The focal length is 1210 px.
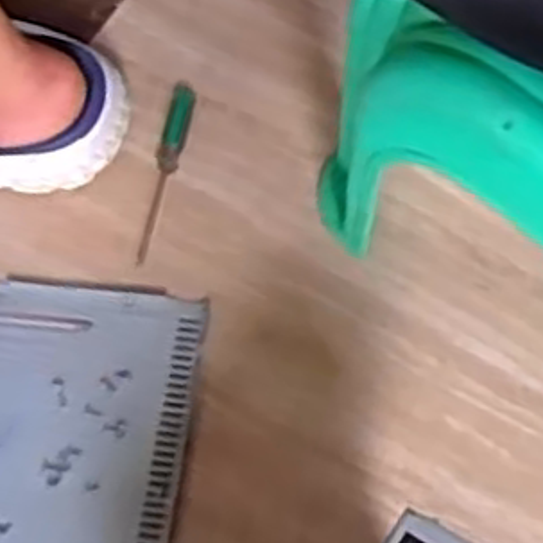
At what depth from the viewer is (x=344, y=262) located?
682mm

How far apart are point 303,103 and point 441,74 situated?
0.242 metres

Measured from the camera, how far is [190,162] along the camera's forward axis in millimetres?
717

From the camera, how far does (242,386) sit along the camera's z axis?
2.154 feet

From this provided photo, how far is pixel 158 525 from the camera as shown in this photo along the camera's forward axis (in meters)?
0.630

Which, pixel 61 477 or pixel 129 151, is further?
pixel 129 151

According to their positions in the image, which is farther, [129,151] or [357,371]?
[129,151]

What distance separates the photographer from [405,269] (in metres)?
0.680

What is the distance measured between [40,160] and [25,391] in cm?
12.7

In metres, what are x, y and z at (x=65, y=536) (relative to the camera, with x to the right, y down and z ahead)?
(-0.104, 0.135, 0.633)

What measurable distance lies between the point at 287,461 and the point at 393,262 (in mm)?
128

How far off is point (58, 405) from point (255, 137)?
0.640 ft

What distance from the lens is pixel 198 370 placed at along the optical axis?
2.178 ft

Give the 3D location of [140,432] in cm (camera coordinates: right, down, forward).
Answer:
(-6.9, 8.5, 65.2)

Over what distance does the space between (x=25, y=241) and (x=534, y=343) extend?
0.967 feet

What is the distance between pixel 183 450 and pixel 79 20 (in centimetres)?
28.8

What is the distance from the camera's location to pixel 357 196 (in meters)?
0.628

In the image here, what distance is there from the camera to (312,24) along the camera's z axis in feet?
2.469

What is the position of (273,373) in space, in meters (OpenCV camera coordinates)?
(0.001, 0.055, 0.659)

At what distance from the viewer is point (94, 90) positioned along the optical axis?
0.683m
